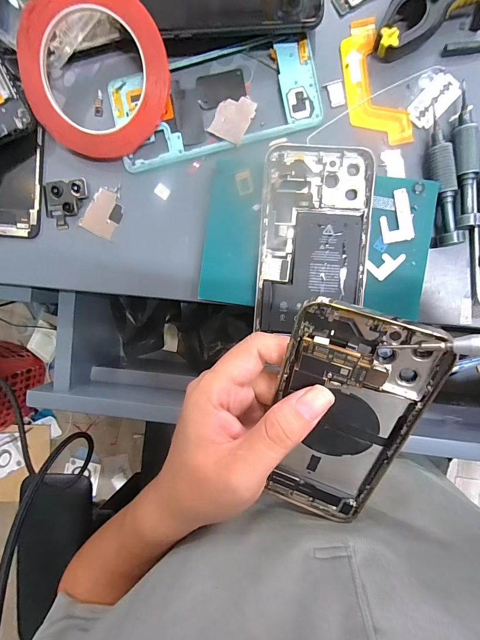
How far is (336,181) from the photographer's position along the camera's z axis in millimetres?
231

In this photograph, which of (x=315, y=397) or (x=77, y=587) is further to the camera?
(x=77, y=587)

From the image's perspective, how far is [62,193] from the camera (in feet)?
0.85

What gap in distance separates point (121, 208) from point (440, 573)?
13.15 inches

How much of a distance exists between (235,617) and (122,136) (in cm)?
32.8

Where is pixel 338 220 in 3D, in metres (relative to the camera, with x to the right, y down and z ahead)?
(0.071, -0.072, 0.228)

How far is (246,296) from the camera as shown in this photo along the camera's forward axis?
24.1cm

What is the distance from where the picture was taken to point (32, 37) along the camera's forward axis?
0.23 m

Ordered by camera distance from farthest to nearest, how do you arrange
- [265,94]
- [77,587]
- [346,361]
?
[77,587], [265,94], [346,361]

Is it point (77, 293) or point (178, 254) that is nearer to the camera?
point (178, 254)

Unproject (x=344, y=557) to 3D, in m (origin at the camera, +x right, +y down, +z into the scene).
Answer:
(0.064, 0.145, 0.193)

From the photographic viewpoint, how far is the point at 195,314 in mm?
353

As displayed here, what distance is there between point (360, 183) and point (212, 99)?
0.14 m

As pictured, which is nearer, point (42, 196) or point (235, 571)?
point (235, 571)

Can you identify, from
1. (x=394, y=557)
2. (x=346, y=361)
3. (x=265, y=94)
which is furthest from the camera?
(x=265, y=94)

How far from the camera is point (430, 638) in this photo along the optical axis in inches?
6.28

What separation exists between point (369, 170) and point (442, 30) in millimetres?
131

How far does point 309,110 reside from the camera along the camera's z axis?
0.24 metres

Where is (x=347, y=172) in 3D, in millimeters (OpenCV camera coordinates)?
(78, -107, 231)

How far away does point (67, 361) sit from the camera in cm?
32.7

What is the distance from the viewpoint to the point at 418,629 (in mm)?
163

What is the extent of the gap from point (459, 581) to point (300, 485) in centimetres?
9.9

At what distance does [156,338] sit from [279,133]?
233 millimetres
